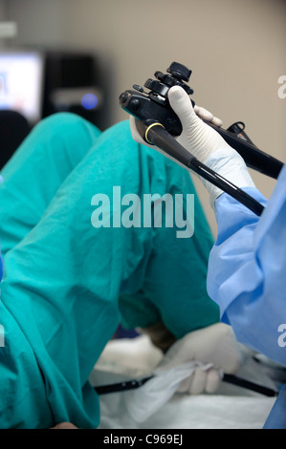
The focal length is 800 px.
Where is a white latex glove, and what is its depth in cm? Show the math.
Location: (204, 142)
Endpoints: (168, 92), (243, 186)
Size in pixels = sqrt((243 - 168)**2 + (186 - 92)**2) = 120 px
Physical size ~ 19.0 cm
Depth = focal length * physical size / size in pixels = 800 * 19.0 / 120 = 126.7 cm
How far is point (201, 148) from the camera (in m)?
1.263
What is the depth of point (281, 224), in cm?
107.8
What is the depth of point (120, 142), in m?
1.491
